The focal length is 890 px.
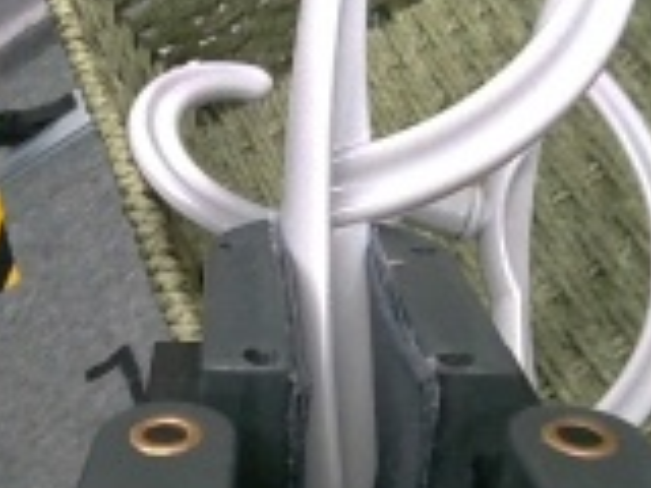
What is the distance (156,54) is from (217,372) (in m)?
0.252

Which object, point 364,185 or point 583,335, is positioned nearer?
point 364,185

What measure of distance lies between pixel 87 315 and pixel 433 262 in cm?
104.5

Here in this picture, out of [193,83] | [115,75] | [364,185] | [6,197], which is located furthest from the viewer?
[6,197]

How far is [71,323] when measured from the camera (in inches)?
43.02

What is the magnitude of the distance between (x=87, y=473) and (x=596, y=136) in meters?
0.243

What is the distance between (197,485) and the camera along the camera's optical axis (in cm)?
6.6

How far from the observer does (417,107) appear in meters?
0.309

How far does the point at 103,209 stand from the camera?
1166 mm

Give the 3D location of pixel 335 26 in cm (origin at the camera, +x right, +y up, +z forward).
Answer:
(0.1, 2.8, 11.3)

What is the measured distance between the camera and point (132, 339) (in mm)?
1053

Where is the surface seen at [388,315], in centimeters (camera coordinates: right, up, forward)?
(0.6, -0.7, 9.2)

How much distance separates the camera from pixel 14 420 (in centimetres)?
104.8

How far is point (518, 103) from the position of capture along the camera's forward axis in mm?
105

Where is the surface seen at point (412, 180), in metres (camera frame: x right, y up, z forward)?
(0.010, 0.007, 0.106)

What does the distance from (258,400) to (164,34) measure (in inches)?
9.85

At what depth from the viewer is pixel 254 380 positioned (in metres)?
0.078

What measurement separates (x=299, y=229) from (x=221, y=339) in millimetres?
22

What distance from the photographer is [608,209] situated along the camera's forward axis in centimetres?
26.9

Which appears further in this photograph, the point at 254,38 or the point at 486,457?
the point at 254,38

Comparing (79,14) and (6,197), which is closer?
(79,14)

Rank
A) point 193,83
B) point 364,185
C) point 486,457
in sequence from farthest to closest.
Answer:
1. point 193,83
2. point 364,185
3. point 486,457

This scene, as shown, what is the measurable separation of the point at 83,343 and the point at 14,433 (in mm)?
136
